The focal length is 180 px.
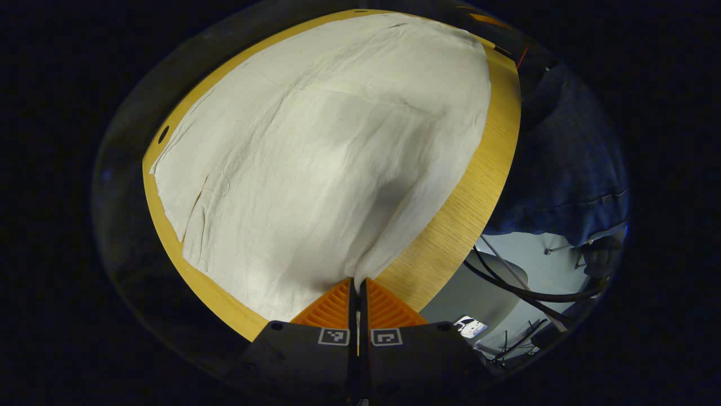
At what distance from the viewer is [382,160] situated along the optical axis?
14.4 cm

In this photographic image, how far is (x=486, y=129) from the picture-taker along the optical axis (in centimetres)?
14.5

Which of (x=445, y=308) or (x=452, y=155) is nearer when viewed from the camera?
(x=452, y=155)

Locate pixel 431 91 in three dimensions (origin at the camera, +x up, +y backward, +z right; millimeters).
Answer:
(143, -148, 78)

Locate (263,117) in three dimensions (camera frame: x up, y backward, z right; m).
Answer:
(0.112, -0.156, -0.107)

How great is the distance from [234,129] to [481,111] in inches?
11.44

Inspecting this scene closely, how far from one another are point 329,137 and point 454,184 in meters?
0.123

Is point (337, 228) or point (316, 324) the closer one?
point (316, 324)

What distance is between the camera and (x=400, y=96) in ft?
0.489

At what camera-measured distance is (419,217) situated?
14.4cm

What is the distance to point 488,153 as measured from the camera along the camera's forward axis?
0.145 m

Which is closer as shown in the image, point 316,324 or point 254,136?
point 316,324

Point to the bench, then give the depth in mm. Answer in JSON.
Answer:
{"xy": [451, 225], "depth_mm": 145}

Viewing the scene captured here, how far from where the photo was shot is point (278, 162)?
152mm

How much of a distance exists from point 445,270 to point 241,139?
26.0cm

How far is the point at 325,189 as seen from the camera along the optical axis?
0.147 meters

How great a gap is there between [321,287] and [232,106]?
275 millimetres

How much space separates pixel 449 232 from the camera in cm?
14.5
